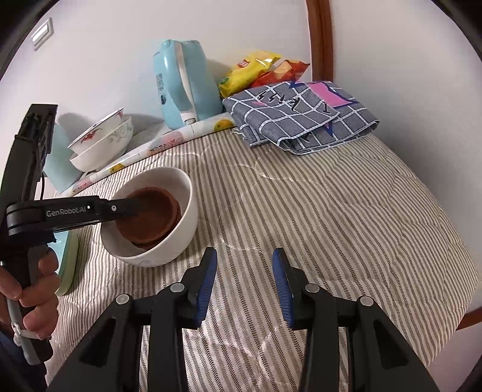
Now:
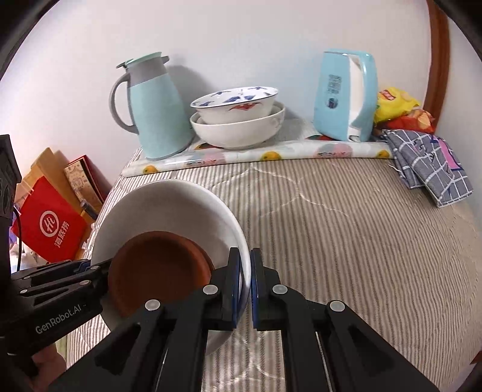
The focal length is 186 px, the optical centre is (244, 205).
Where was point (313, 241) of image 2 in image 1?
hidden
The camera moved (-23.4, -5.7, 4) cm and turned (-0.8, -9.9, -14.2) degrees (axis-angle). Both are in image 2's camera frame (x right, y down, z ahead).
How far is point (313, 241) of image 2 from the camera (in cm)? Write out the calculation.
In image 1: hidden, so can't triangulate
Depth ≈ 22.7 cm
